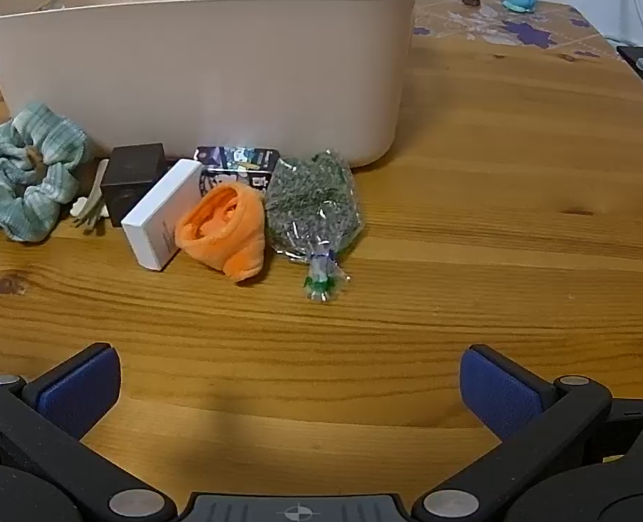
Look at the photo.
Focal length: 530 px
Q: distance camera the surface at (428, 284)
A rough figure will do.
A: 28cm
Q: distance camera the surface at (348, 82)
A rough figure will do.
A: 29cm
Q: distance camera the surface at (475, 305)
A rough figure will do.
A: 26cm
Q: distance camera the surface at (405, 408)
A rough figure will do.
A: 22cm
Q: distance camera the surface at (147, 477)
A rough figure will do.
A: 20cm
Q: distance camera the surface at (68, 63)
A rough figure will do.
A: 28cm
